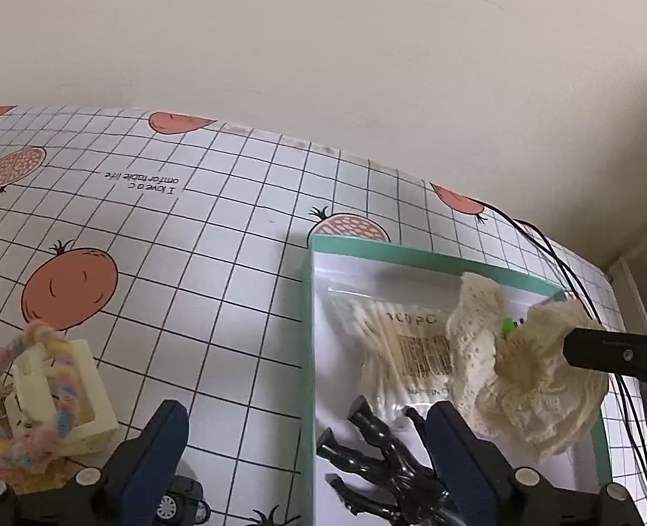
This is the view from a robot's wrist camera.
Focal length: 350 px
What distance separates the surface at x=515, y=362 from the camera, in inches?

6.3 inches

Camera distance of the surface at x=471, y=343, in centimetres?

15.6 centimetres

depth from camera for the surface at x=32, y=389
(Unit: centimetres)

10.3 centimetres

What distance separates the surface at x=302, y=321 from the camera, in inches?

8.0 inches

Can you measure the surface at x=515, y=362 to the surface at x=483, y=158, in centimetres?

31.7 centimetres

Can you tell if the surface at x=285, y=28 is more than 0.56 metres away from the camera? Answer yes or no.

No

